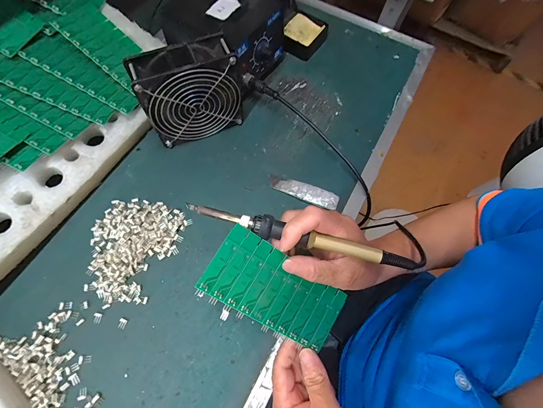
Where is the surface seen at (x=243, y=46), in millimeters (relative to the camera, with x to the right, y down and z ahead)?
(-37, -206, 358)

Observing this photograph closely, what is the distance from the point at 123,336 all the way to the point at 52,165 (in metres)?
0.22

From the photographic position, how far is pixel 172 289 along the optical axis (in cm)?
32.1

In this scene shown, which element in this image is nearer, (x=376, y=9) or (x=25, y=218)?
(x=25, y=218)

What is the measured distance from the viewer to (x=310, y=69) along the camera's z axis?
0.46 metres

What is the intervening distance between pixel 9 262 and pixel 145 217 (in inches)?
5.55

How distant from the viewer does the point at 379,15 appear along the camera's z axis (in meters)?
0.68

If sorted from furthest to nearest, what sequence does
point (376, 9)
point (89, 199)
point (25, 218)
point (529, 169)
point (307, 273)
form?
point (376, 9)
point (529, 169)
point (89, 199)
point (25, 218)
point (307, 273)

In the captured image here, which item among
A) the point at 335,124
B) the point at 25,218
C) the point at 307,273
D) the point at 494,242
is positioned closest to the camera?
the point at 307,273

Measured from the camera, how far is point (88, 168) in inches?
13.33

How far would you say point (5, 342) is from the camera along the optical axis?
289 millimetres

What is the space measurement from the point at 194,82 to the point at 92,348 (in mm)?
313

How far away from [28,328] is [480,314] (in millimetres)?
446

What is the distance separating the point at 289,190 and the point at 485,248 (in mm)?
223

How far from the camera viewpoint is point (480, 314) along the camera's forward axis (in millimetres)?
228

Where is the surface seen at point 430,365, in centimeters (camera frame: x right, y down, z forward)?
(13.9, 14.1, 23.9)

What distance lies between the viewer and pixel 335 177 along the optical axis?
38.6 centimetres

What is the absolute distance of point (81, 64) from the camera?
353 mm

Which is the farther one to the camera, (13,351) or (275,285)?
(13,351)

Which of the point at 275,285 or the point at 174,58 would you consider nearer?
the point at 275,285

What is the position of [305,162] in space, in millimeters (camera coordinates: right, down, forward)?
(48, -58, 389)

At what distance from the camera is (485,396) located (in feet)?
0.60

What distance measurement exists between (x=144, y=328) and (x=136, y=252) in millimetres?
86
